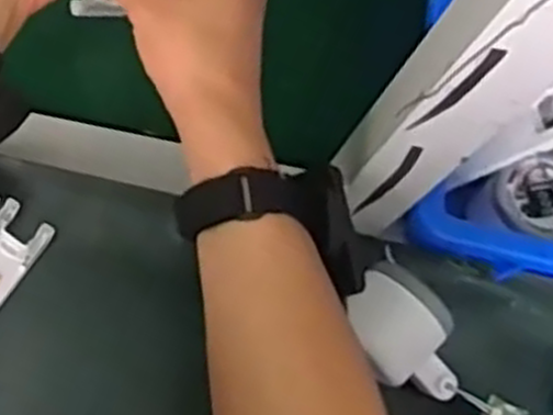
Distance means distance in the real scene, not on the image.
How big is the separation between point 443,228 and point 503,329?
0.113 m

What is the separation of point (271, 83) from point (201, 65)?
9.08 inches

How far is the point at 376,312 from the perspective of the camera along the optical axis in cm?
52.9

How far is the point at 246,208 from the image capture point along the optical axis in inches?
16.37

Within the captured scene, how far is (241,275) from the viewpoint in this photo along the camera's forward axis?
1.385 ft

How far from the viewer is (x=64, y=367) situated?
0.562 meters

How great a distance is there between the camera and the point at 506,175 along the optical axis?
1.864 ft

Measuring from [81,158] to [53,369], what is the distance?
0.148 m

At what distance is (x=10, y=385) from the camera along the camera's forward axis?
537 mm

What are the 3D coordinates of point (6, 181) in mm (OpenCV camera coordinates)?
(-187, -17, 564)

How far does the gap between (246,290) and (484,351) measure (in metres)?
0.231

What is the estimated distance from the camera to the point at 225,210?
0.423 m

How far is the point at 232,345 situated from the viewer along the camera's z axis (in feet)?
1.372

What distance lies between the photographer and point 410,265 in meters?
0.596

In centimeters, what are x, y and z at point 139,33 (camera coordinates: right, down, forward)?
(-7.4, -9.4, 44.9)

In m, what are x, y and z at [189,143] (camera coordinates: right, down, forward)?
(-0.046, -0.034, 0.442)
